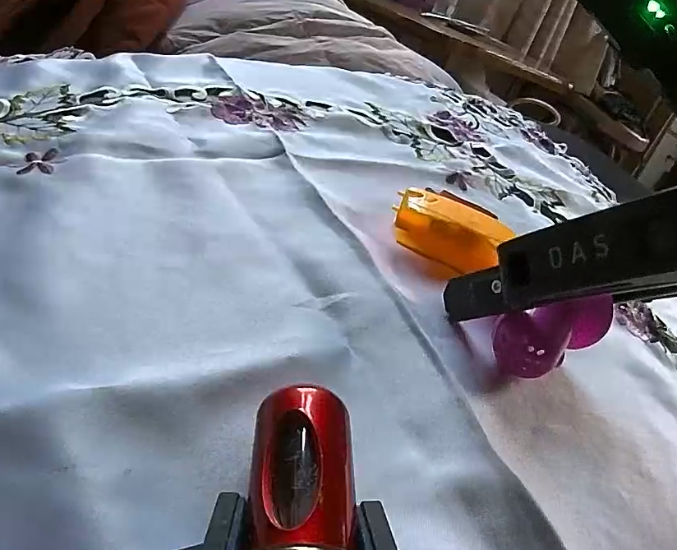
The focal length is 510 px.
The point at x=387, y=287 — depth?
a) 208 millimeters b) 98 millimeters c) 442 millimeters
a) 208 millimeters
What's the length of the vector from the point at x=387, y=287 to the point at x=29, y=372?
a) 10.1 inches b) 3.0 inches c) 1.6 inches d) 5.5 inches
d) 5.5 inches
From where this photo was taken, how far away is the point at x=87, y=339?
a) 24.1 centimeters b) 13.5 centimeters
b) 13.5 centimeters
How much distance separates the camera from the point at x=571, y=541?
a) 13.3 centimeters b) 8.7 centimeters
a) 13.3 centimeters
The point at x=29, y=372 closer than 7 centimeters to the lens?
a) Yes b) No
b) No
